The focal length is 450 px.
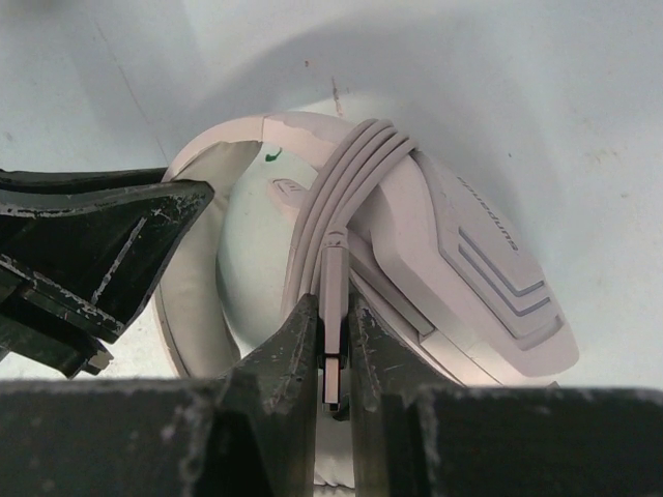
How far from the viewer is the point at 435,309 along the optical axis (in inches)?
5.55

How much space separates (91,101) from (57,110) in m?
0.03

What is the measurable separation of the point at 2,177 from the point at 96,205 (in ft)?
0.12

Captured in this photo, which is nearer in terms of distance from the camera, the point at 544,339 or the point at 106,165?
the point at 544,339

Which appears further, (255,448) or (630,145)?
(630,145)

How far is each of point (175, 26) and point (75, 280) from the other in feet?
0.50

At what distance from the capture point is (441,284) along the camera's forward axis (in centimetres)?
14.1

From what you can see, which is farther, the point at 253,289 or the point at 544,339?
the point at 253,289

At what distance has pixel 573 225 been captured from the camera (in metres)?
0.20

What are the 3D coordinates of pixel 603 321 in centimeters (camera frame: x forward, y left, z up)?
(21.0, -13.0, -3.5)

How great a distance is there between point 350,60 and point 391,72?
0.070ft

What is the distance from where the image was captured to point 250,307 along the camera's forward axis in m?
0.28

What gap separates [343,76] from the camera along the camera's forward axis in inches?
8.78

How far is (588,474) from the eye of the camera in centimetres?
3.0

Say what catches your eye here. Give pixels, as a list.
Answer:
- grey cable (348,176)

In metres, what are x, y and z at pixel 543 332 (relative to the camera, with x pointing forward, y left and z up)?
(0.153, -0.073, -0.029)

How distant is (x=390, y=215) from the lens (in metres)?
0.14

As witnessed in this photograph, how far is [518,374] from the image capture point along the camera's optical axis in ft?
0.45
